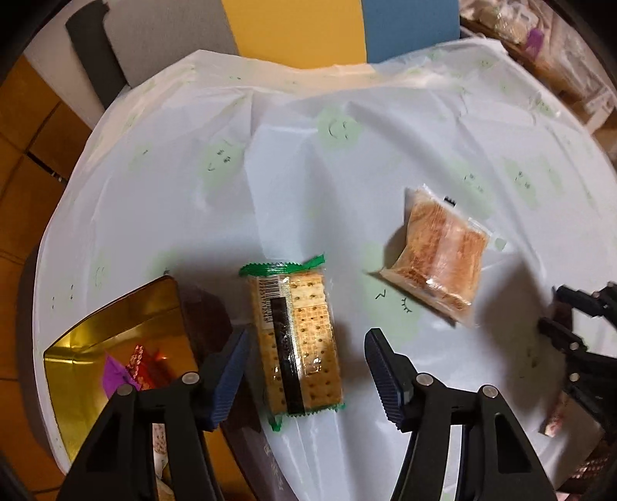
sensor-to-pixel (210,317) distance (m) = 0.160
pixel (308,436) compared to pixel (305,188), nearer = pixel (308,436)
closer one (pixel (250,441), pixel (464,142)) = pixel (250,441)
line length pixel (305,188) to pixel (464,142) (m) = 0.179
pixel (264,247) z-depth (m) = 0.166
